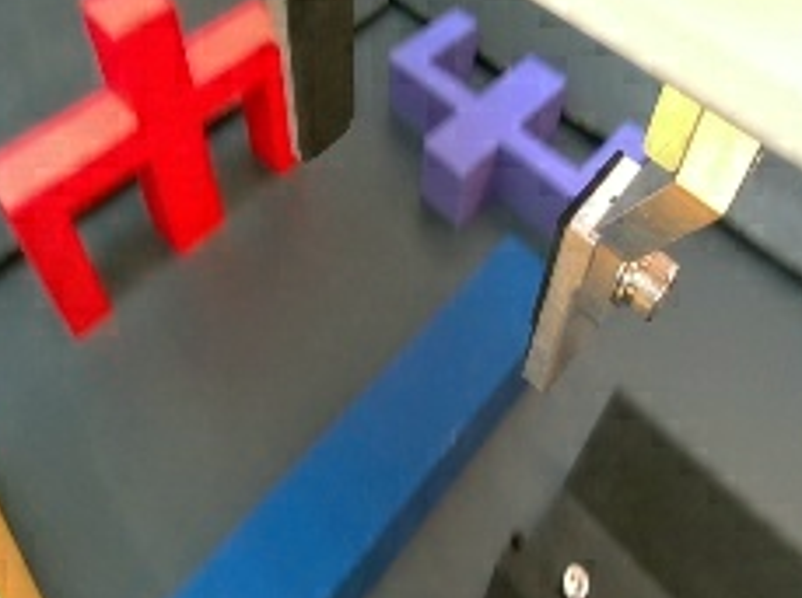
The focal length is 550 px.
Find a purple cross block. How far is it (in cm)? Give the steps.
Location: (492, 145)
Edge pixels: (442, 216), (544, 66)
Span in the image = √((544 - 442)² + (216 - 66)²) = 181 px
Actual span ≈ 10.3 cm
Distance from the camera = focal length × actual span / span in the image = 550 × 10.3 / 181 = 31.3 cm
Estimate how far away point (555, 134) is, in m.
0.362
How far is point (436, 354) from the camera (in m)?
0.232
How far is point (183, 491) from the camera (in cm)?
24.1
